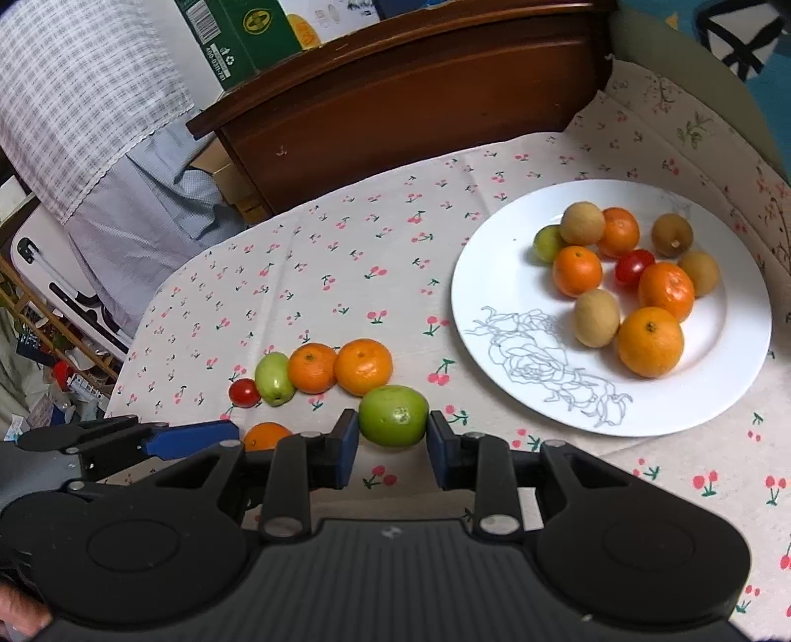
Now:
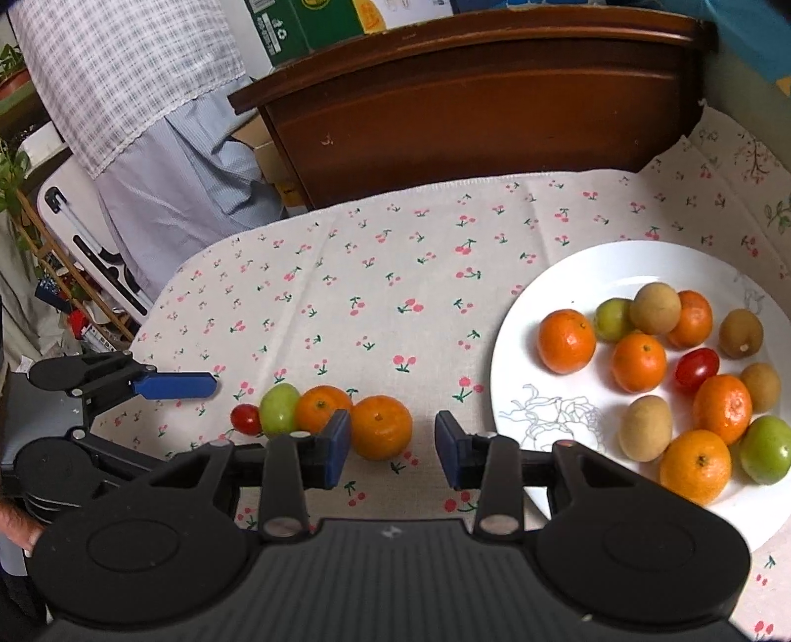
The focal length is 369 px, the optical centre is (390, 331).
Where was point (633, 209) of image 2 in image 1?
[562, 161]
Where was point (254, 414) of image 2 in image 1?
[251, 384]
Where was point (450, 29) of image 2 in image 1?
[378, 34]
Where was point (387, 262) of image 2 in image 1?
[350, 243]
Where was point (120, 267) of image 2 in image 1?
[98, 309]
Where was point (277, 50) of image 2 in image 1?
[227, 75]
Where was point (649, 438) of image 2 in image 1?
[598, 321]
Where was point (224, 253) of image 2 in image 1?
[199, 267]
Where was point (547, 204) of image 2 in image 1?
[484, 171]
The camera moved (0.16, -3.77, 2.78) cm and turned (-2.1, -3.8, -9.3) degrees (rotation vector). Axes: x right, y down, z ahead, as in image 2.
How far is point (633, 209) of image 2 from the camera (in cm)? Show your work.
Match in image 1: (562, 161)
Lens distortion: too large to triangulate
Depth ≈ 24.3 cm
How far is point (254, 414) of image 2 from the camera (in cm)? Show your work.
Match in image 1: (251, 384)
Lens distortion: too large to triangulate
Depth ≈ 21.1 cm
